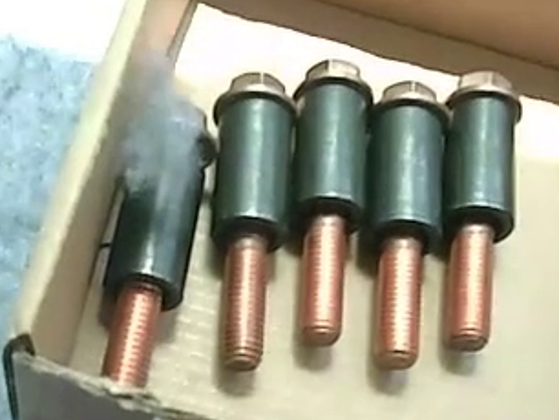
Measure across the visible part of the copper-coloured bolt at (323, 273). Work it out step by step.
Real size: about 3.1 cm
Opposite edges: (317, 346), (328, 215)
Size in the image = sqrt((328 - 317)^2 + (346 - 215)^2) = 131 px
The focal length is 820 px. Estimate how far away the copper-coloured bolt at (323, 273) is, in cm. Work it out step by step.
Depth = focal length * real size / size in the image = 820 * 3.1 / 131 = 19.4 cm
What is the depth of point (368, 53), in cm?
23.3
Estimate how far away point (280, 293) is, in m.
0.20
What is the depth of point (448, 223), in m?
0.20
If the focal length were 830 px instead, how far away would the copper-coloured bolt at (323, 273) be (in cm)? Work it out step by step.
Depth = focal length * real size / size in the image = 830 * 3.1 / 131 = 19.6 cm
